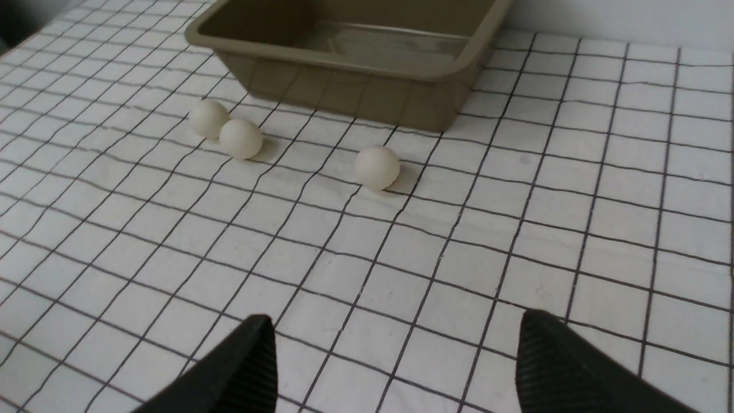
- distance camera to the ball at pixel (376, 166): 43.6 centimeters
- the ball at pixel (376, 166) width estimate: 3.9 centimeters
